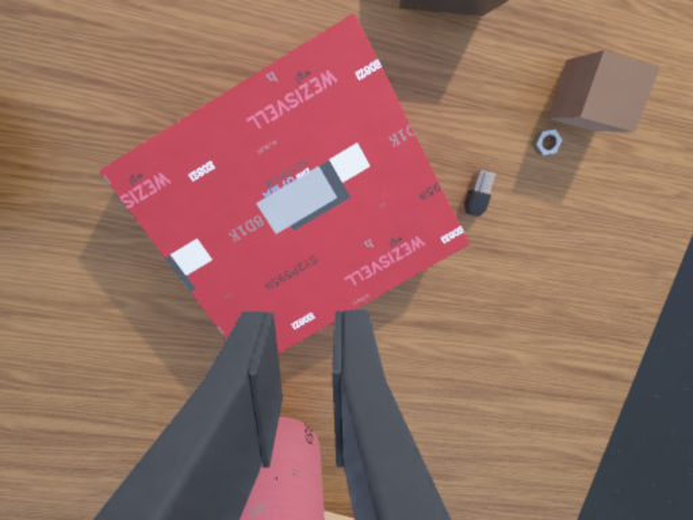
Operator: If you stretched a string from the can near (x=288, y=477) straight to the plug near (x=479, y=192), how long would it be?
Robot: 23.3 centimeters
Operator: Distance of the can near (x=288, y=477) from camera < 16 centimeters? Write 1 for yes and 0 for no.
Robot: 0
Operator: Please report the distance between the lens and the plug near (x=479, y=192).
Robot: 31.2 centimeters
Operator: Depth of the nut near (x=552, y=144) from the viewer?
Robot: 31.5 centimeters
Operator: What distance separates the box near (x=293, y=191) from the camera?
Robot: 26.2 centimeters
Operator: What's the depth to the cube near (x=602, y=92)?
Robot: 27.3 centimeters
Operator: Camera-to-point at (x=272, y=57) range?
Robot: 28.5 centimeters
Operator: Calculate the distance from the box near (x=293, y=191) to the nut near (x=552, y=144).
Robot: 19.0 centimeters
